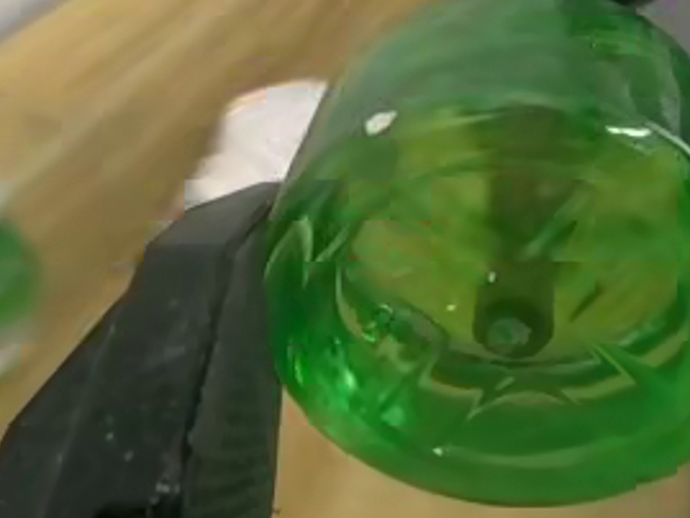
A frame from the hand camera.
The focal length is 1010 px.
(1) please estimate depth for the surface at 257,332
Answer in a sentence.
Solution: It's about 8.9 cm away.
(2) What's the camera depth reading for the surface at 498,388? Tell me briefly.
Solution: 9.7 cm, roughly.
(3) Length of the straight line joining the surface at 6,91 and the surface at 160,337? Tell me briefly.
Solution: Estimated: 32.8 cm.
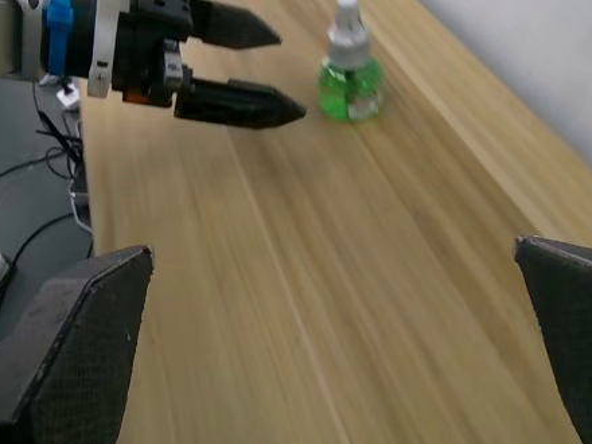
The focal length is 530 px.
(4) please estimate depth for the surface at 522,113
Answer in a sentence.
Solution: It's about 33.3 cm away.
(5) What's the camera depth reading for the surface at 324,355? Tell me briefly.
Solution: 24.3 cm, roughly.
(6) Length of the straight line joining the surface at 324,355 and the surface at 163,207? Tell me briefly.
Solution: Estimated: 13.8 cm.
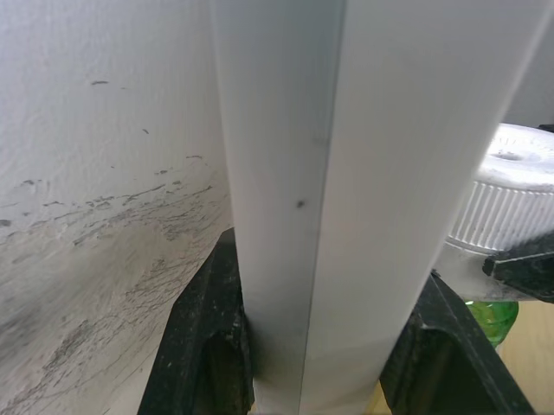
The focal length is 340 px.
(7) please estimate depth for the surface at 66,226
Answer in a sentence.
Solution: It's about 9.0 cm away.
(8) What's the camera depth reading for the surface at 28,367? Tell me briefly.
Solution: 10.4 cm, roughly.
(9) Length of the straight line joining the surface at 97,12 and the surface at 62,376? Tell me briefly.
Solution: Estimated: 11.6 cm.
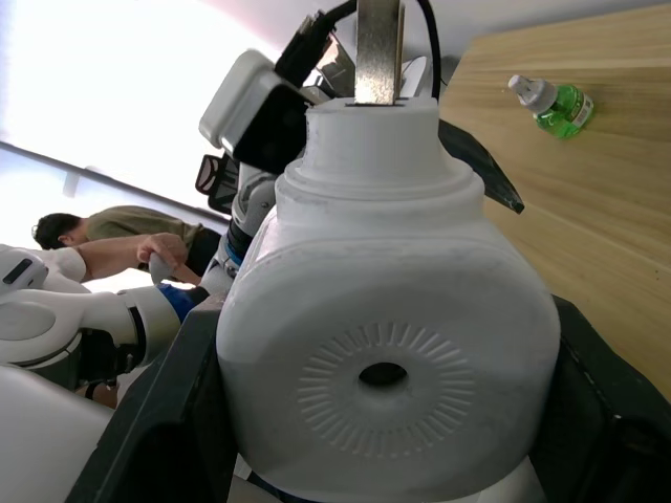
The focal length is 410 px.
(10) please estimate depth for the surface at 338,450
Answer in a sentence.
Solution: It's about 7.4 cm away.
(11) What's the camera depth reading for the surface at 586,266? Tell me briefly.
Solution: 31.7 cm, roughly.
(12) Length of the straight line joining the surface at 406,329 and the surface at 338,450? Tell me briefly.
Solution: Estimated: 2.8 cm.
